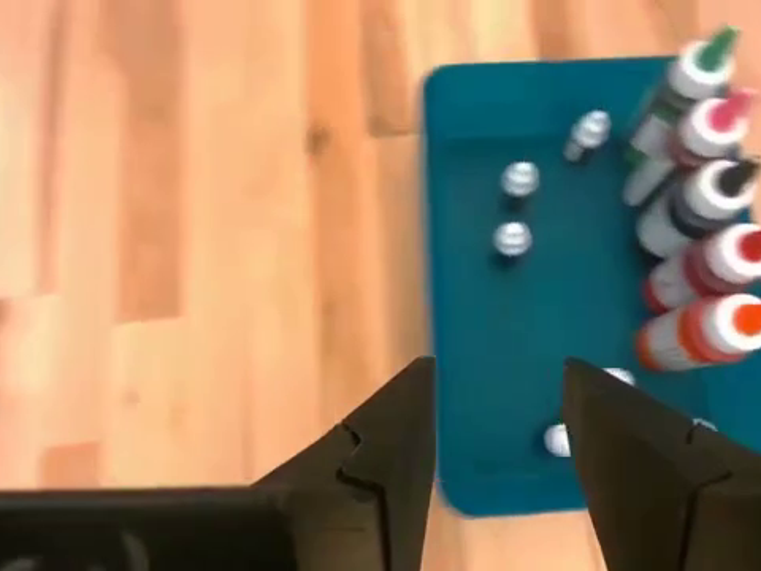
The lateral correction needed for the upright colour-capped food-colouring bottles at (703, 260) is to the right.
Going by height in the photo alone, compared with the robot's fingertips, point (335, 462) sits lower.
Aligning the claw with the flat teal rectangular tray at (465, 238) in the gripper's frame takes 0.1 cm to the left and 3.6 cm down.
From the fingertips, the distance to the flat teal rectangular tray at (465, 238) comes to 24.9 cm.
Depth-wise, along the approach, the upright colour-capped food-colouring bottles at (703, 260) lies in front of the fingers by 15.8 cm.
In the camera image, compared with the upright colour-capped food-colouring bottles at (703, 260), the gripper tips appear lower.
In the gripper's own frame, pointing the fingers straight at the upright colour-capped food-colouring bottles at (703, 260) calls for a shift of 12.0 cm to the right and 2.4 cm down.
